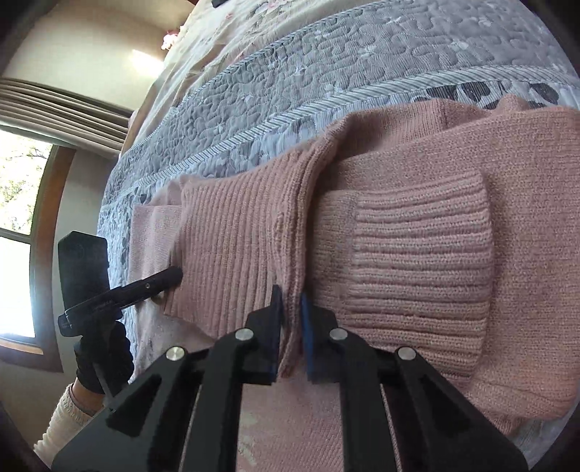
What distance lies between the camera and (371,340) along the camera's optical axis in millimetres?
99

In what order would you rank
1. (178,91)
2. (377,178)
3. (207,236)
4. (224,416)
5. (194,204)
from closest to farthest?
(224,416)
(377,178)
(207,236)
(194,204)
(178,91)

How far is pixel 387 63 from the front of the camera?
5.27 inches

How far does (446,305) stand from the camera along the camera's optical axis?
7.7 centimetres

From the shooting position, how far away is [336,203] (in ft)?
0.419

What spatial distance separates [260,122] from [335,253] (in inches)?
7.24

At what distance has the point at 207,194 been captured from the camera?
0.212m

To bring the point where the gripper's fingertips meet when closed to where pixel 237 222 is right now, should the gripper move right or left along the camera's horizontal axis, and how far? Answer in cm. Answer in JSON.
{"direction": "left", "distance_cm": 4.2}

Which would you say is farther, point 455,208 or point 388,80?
point 388,80

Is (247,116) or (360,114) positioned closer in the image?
(360,114)

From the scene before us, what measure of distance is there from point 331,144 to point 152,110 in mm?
697

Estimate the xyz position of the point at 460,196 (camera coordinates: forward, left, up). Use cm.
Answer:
(7.6, -7.5, 1.9)

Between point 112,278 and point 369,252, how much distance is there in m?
0.598

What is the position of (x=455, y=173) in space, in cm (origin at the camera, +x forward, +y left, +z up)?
(8.0, -7.7, 3.1)

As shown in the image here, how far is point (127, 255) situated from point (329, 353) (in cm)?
46.4

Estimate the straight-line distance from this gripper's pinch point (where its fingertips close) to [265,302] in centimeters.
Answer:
1.9

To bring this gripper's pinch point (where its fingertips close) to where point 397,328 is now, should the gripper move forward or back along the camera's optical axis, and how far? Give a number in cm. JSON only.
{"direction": "back", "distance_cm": 3.8}

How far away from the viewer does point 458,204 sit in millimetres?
77

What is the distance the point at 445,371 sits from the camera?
7.0cm

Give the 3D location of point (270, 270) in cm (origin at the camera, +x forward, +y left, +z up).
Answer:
(14.0, 1.3, -2.0)

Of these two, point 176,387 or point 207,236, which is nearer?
point 176,387

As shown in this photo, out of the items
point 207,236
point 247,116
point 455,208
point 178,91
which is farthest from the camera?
point 178,91

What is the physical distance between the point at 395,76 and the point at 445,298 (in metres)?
0.165

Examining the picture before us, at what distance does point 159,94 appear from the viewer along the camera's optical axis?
0.501 meters

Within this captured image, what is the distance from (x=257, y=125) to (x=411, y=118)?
0.173 m

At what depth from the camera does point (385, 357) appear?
2.78 inches

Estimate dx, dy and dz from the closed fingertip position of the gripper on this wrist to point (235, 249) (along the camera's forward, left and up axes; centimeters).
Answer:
(3.7, 4.3, 2.9)
